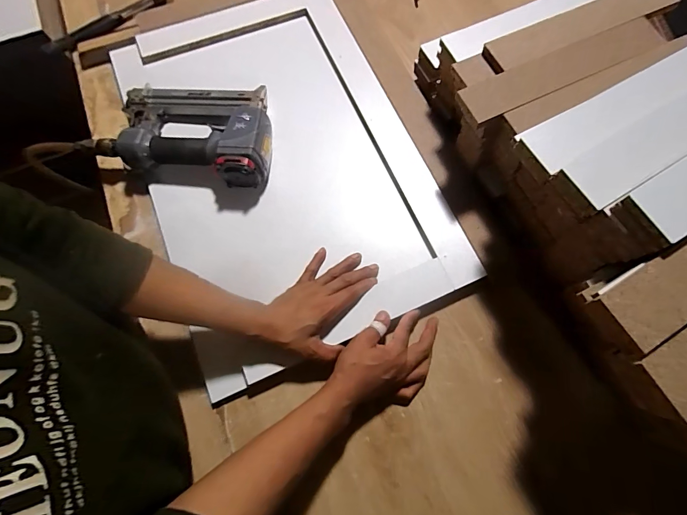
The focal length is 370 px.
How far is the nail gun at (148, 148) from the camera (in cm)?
53.0
